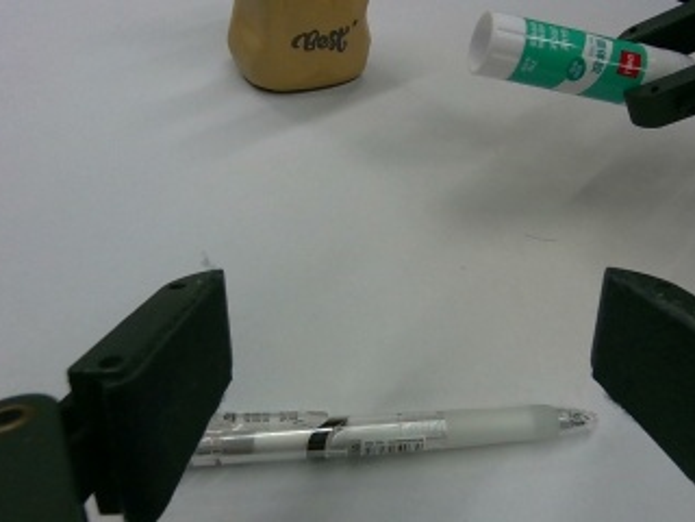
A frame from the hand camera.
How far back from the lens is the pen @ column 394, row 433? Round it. approx. 15 cm
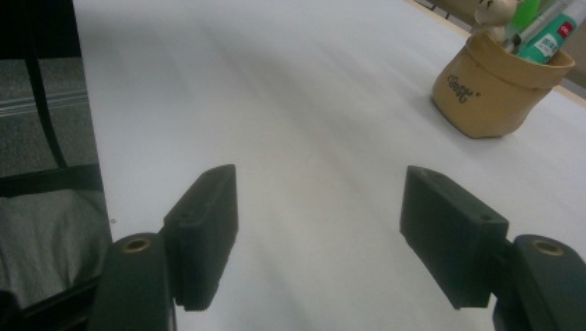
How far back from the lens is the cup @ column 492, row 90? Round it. approx. 24 cm
